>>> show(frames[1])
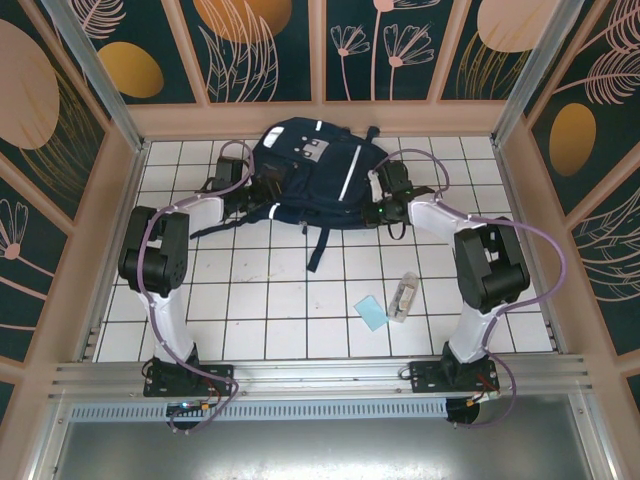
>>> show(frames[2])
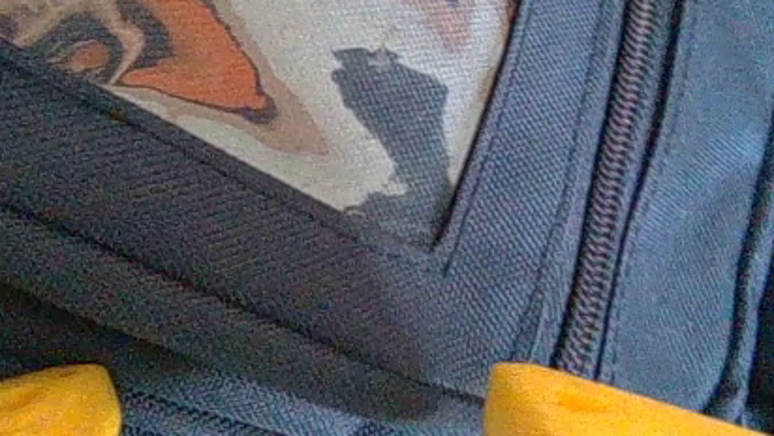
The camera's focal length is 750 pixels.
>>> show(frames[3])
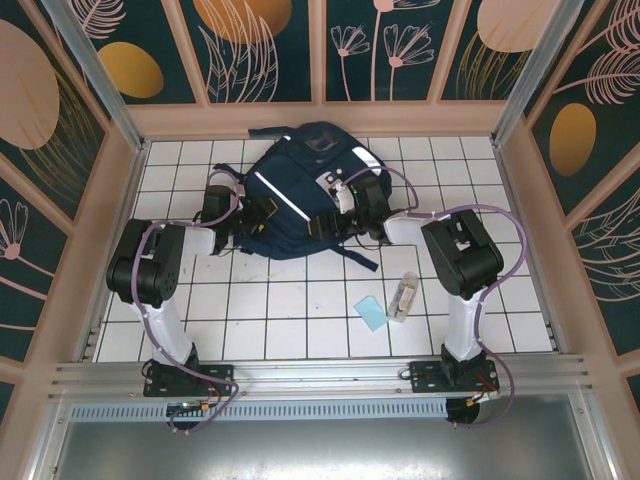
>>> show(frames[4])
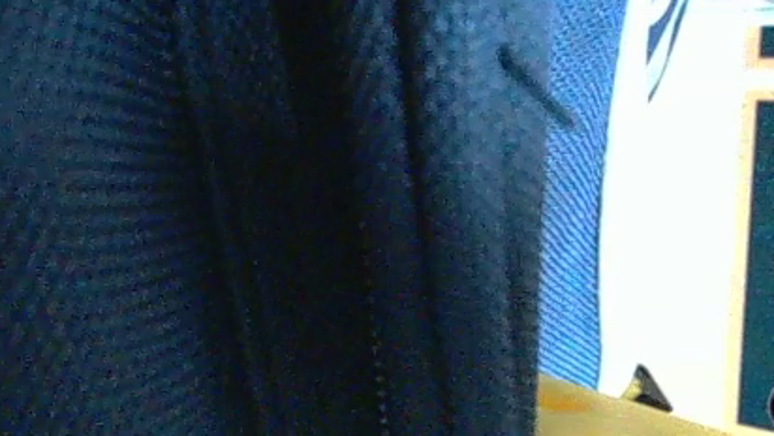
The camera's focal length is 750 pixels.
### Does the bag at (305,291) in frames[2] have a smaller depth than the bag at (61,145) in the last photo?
No

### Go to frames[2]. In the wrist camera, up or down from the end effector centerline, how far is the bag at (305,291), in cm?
Up 0.8 centimeters

